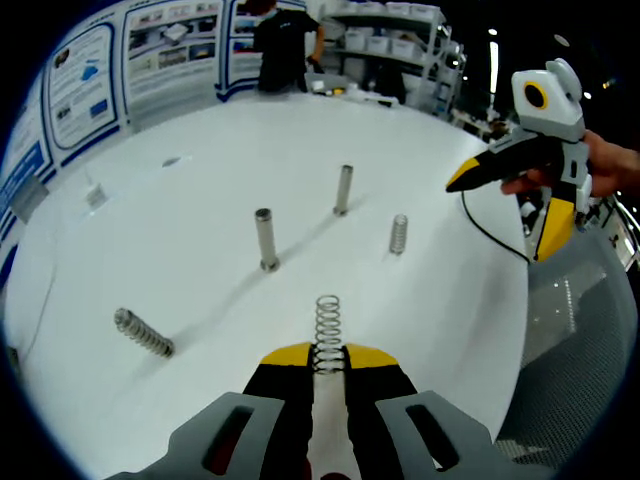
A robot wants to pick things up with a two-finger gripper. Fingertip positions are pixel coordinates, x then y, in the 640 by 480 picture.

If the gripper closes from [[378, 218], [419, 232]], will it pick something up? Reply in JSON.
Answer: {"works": true}

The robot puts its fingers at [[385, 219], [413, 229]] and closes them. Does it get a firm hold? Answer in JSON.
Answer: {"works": true}

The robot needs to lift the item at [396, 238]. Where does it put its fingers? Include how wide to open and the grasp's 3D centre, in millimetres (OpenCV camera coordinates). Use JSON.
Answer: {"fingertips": [[383, 225], [413, 235]], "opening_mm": 37, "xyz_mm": [83, -16, 226]}

